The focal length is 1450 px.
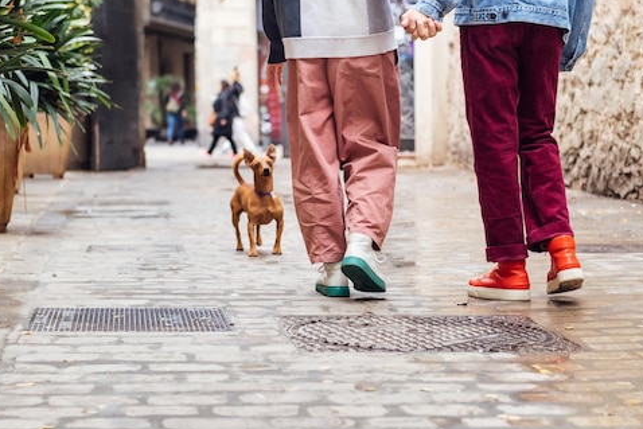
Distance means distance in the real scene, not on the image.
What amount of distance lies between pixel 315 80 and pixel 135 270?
1.44 m

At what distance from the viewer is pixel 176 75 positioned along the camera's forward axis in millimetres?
56271

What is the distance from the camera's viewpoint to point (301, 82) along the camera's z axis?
590cm

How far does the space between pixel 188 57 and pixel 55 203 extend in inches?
1882

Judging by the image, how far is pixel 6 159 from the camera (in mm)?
8874

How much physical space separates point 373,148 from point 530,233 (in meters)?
0.72

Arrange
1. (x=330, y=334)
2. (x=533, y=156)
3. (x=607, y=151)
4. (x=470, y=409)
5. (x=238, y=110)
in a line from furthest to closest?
(x=238, y=110), (x=607, y=151), (x=533, y=156), (x=330, y=334), (x=470, y=409)

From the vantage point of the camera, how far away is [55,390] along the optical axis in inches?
153

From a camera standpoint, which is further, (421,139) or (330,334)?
(421,139)

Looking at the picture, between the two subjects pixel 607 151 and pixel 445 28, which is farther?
pixel 445 28

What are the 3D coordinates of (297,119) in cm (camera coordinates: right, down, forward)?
(-10, -40, 600)

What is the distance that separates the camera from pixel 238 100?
89.8 ft

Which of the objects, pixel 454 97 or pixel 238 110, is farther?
pixel 238 110

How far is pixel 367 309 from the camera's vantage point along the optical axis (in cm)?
549

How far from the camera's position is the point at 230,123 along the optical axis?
87.4ft

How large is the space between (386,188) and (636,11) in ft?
21.4

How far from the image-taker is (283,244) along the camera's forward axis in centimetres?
820

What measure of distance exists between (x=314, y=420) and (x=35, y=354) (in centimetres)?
122

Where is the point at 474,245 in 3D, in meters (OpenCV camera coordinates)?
(0.85, 0.17, 8.03)

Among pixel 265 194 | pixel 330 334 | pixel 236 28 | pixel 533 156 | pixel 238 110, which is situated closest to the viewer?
pixel 330 334

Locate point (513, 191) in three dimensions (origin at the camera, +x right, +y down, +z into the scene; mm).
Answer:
(750, -89, 5662)

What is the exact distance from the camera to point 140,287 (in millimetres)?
6139

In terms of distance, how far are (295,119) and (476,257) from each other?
1756mm
